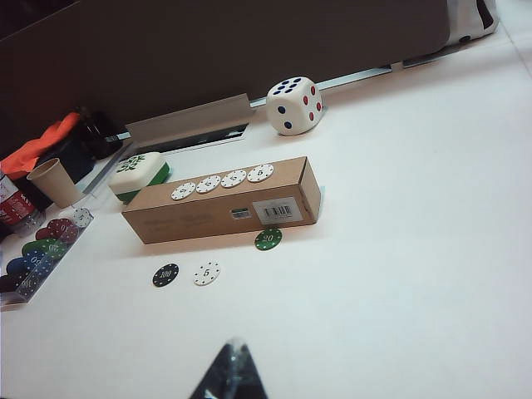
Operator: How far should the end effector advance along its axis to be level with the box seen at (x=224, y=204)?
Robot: about 37.1 centimetres
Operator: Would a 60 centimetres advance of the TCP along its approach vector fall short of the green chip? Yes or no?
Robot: no
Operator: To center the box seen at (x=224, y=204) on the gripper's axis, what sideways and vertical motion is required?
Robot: left by 6.2 centimetres / down by 19.4 centimetres
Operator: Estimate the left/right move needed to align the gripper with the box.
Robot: left by 6.2 centimetres
